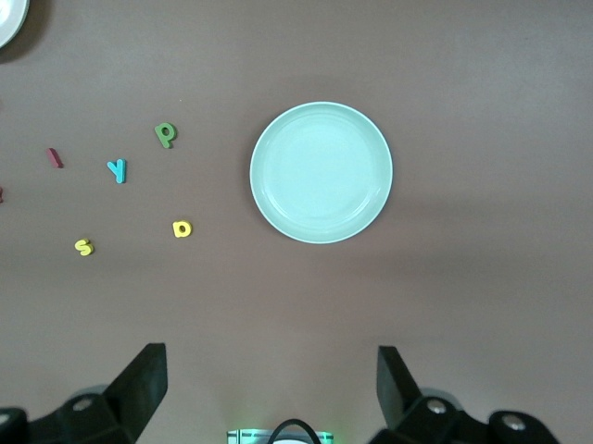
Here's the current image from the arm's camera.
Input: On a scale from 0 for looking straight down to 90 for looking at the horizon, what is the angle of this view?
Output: 17°
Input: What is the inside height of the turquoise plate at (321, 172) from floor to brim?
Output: 2 cm
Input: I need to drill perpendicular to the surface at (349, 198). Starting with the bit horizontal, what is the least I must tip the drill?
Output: 87°
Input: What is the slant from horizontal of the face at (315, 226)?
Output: 24°
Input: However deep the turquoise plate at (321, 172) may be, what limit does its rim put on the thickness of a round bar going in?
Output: 19 cm
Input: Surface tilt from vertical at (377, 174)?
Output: 55°
